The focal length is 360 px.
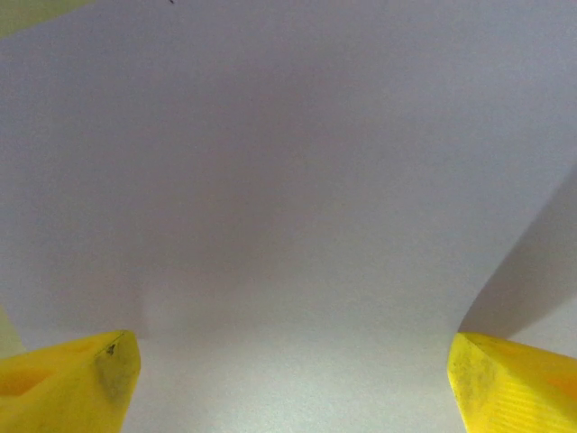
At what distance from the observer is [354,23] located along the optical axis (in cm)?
7.2

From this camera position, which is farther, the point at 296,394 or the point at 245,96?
the point at 296,394

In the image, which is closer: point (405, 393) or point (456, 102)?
point (456, 102)

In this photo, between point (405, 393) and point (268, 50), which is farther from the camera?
point (405, 393)

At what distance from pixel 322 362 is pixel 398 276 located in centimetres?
3.3

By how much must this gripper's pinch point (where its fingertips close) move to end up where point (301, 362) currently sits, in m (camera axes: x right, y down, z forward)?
(0.003, 0.011, 0.004)

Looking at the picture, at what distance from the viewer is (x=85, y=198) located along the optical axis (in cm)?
9.0

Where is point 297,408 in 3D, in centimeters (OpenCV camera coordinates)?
(0.3, 5.7, 10.4)

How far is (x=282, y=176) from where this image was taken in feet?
0.272

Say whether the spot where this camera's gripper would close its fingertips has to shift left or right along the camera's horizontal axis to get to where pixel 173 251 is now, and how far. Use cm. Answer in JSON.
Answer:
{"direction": "left", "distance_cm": 3.1}

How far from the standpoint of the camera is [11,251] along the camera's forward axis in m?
0.098

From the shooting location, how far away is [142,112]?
8.2cm

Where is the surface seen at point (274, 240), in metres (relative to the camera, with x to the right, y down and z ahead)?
(-0.003, 0.006, 0.088)

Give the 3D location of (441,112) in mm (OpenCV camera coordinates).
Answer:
(33, -22, 75)

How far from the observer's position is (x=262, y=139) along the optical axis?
3.19 inches

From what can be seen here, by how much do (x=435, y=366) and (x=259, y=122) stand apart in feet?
0.257

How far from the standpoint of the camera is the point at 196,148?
8.3 centimetres

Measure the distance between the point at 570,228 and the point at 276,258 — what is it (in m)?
0.068

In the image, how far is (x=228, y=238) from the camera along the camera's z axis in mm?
90

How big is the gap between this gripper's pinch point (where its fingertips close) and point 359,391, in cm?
2.8

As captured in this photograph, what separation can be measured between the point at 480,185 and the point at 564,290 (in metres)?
0.034

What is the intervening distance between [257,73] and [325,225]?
38 millimetres

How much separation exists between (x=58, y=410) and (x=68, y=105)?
0.215ft

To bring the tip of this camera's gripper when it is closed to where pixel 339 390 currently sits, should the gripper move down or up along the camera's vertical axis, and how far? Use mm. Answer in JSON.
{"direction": "down", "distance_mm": 20}

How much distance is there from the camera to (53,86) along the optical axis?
82 mm
